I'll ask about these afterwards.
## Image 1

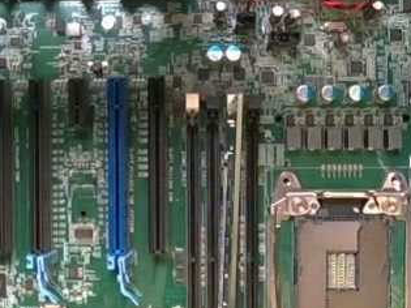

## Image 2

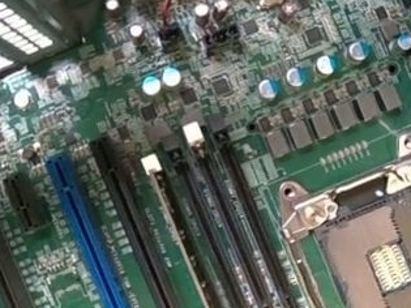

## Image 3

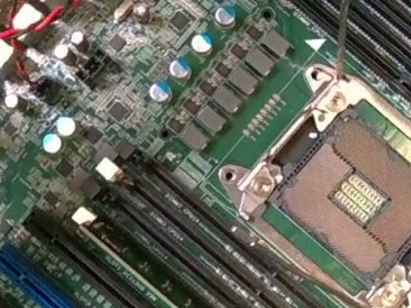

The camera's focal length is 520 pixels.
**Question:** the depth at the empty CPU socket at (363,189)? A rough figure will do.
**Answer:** 22 cm.

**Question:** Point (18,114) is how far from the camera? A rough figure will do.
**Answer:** 22 cm.

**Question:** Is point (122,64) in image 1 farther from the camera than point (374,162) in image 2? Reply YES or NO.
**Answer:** YES.

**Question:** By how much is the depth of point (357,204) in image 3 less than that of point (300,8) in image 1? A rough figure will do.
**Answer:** 5 cm.

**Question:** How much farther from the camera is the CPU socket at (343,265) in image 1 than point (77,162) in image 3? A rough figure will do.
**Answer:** 5 cm.

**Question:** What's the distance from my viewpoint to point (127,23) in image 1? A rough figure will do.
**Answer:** 27 cm.

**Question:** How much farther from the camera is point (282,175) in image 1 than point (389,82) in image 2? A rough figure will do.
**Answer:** 4 cm.

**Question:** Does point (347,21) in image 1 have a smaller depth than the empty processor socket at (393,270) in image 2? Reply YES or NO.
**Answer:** NO.

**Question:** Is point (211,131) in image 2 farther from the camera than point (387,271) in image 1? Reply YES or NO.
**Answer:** NO.

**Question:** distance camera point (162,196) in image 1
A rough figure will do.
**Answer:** 26 cm.

